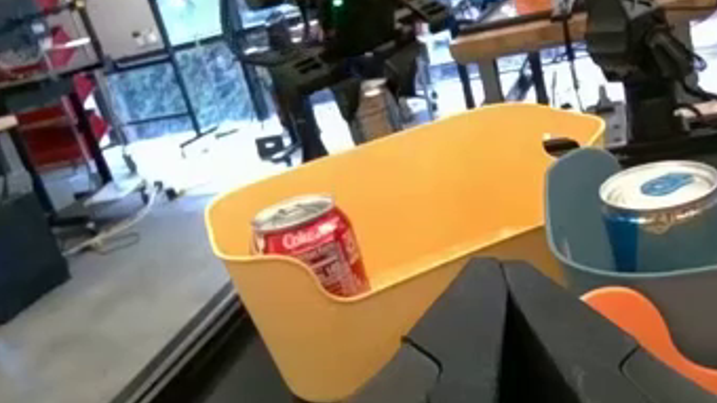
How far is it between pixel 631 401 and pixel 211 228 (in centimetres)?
46.0

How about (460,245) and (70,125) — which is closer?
(460,245)

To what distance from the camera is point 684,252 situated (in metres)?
0.28

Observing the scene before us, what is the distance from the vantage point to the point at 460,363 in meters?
0.07

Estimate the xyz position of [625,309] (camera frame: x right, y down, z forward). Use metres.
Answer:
(0.102, 0.041, 0.251)

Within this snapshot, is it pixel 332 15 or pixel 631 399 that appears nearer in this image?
pixel 631 399

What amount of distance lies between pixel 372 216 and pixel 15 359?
269.1 centimetres

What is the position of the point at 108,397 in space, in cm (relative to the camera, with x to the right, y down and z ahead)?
(-79.0, 62.5, 231.2)

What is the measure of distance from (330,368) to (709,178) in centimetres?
25.4

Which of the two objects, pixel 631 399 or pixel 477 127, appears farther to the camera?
pixel 477 127

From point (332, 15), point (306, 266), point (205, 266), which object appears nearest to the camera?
point (306, 266)

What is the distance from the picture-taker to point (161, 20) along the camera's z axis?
4877 mm

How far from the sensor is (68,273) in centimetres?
358.6

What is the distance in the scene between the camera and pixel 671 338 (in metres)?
0.26

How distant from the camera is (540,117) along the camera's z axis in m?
0.56

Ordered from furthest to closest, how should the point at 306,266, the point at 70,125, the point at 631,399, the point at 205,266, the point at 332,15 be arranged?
the point at 70,125
the point at 205,266
the point at 332,15
the point at 306,266
the point at 631,399

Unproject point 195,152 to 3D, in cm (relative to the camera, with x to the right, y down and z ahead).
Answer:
(-113.1, -34.8, 495.8)

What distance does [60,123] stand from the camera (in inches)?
180.55

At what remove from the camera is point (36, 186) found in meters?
4.08

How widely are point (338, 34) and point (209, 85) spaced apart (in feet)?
15.01

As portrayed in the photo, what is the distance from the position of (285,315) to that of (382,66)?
0.29 metres

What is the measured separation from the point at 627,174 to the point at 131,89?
516.6 centimetres

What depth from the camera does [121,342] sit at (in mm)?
2691
